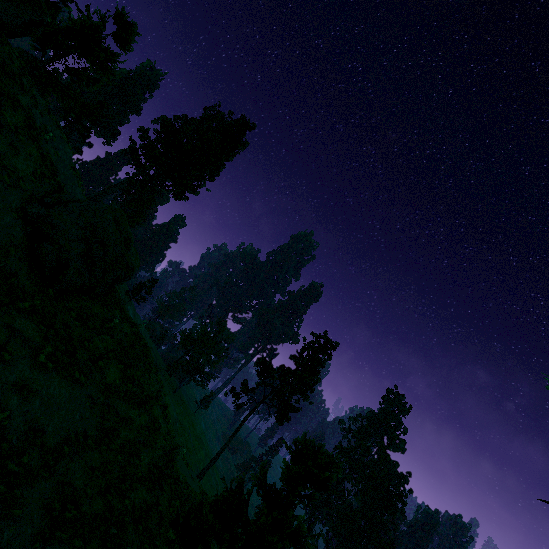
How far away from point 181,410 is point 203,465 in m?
8.71

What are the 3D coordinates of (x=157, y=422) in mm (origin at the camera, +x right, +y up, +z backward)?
(-5774, -7355, -16441)

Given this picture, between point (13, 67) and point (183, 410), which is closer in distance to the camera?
point (13, 67)

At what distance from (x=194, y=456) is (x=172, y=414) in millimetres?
6324

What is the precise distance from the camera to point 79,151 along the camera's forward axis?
230 feet

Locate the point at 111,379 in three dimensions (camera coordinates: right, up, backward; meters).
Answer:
(-6.92, -4.48, -14.19)

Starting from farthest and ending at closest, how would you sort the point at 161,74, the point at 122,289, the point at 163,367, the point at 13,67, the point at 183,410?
1. the point at 161,74
2. the point at 163,367
3. the point at 183,410
4. the point at 122,289
5. the point at 13,67

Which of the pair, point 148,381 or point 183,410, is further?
point 183,410

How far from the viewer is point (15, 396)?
9.57 m

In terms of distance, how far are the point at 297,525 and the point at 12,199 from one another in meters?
14.0

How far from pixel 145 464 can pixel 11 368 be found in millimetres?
7887

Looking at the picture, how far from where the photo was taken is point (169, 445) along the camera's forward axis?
17373mm

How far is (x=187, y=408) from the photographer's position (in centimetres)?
5591

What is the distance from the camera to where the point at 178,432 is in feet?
139

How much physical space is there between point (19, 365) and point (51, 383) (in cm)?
133

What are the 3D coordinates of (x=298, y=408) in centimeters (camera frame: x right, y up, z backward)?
(320, -1728, -4157)

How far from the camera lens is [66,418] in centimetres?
1133

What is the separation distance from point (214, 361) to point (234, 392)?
32.7m

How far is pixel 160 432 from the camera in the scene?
650 inches

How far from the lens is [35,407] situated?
33.2 ft

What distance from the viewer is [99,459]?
12.4 metres

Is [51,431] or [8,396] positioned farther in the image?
[51,431]

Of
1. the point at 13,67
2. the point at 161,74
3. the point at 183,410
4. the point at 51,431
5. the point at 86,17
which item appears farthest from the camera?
the point at 161,74
